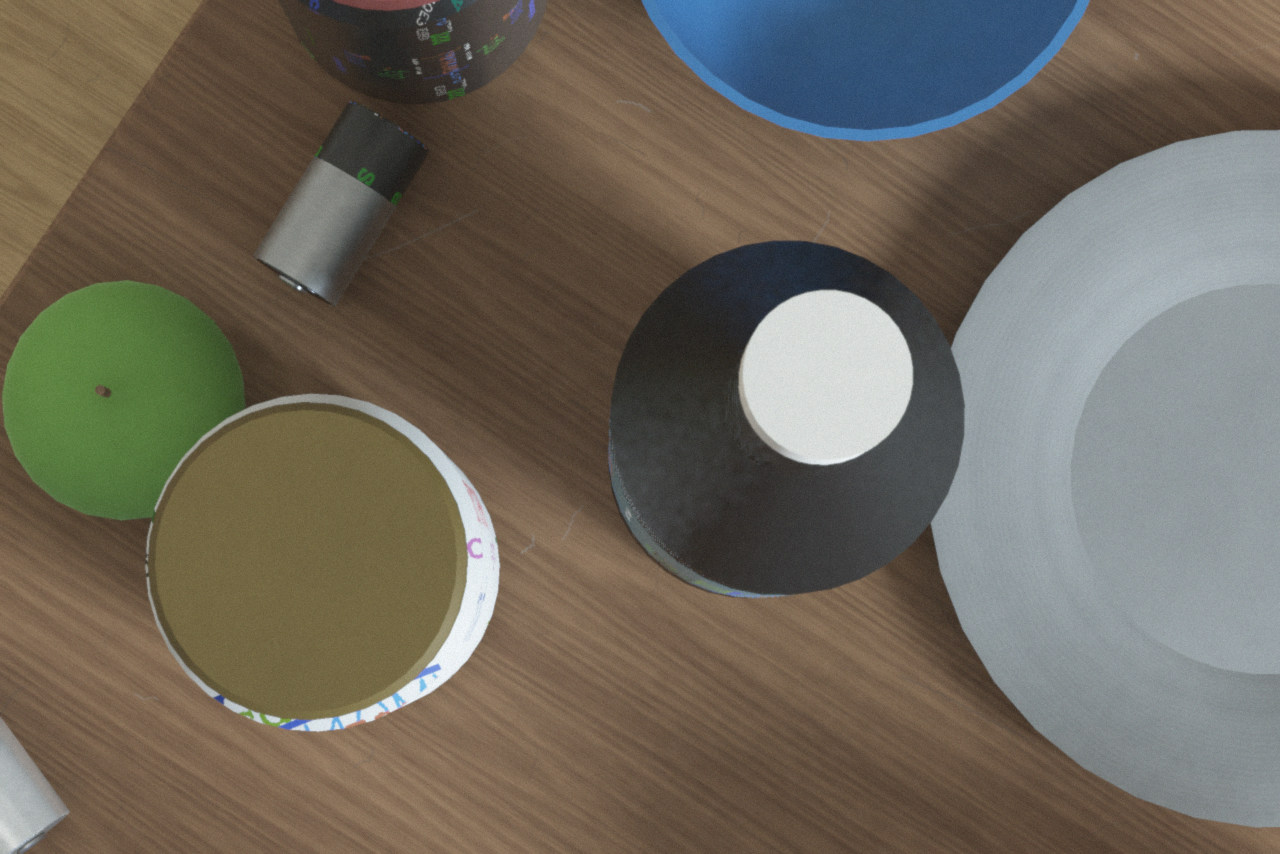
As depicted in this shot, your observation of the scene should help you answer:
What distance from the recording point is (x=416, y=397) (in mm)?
837

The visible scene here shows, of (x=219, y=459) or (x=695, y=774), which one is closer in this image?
(x=219, y=459)

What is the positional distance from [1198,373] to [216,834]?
297 mm

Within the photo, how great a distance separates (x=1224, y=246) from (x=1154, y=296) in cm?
2.3

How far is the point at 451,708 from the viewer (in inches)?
32.76

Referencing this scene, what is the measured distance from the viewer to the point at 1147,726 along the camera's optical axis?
2.696 ft

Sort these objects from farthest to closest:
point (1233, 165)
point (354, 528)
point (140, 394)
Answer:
point (1233, 165) > point (140, 394) > point (354, 528)

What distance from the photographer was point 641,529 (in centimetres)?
70.8

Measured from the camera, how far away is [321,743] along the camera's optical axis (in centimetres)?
83.1

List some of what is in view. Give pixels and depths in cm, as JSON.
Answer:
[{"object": "bottle", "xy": [783, 421], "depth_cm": 53.6}]

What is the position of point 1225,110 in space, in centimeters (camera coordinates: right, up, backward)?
(16.2, 8.8, -84.5)

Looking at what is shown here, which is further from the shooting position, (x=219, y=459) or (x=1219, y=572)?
(x=1219, y=572)

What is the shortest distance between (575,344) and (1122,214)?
153mm

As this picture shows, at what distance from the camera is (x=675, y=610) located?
0.835 metres

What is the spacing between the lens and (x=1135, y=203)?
828 mm

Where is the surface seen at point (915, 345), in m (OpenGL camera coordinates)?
(0.057, 0.017, -0.631)

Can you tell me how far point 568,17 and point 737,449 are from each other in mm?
273

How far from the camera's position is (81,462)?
78.1cm
